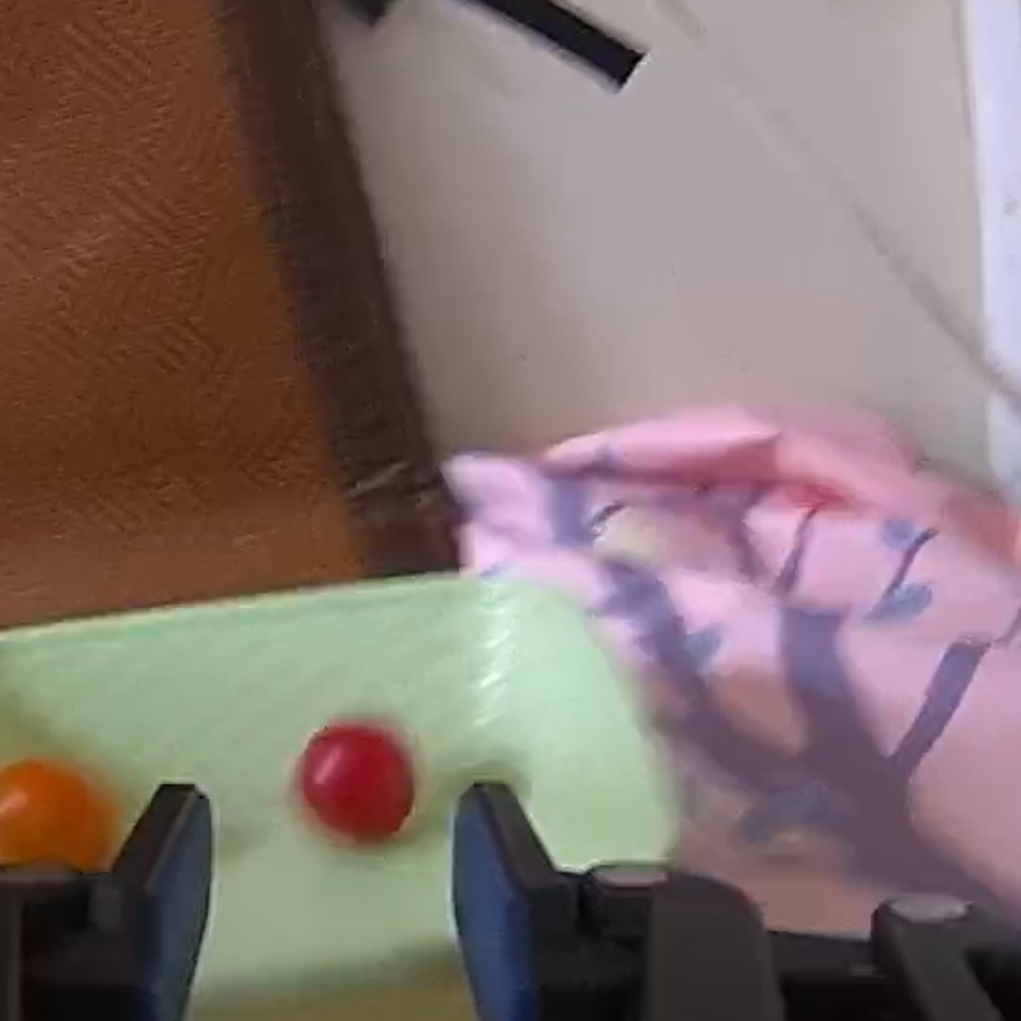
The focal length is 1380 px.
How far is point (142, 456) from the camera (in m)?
0.461
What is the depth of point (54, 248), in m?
0.444
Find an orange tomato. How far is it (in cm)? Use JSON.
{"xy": [44, 810], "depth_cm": 29.0}
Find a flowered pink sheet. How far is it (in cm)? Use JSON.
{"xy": [891, 695], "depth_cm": 32.8}
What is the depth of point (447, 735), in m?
0.324
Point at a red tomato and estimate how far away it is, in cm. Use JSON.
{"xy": [351, 777], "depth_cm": 30.3}
